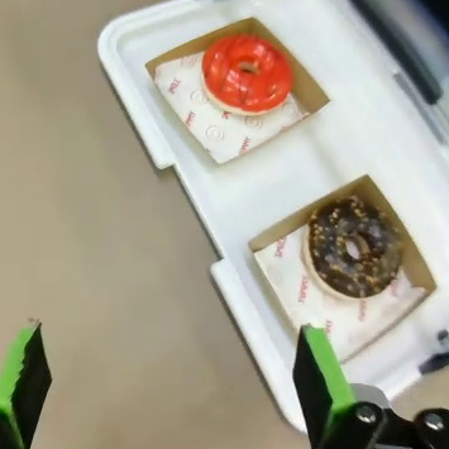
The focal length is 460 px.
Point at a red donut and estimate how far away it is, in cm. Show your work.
Location: (246, 73)
Endpoints: (202, 74), (291, 74)
Apparent size = 291 − 202 = 89 px
Physical size ≈ 8.9 cm
Depth = focal length × physical size ÷ apparent size = 460 × 8.9 ÷ 89 = 46.0 cm
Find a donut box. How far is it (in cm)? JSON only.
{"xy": [353, 324], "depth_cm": 38.1}
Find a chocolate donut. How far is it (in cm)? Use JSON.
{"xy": [350, 223], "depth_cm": 38.3}
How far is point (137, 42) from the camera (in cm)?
46.2
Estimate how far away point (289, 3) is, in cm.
50.2
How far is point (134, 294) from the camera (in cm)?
39.2
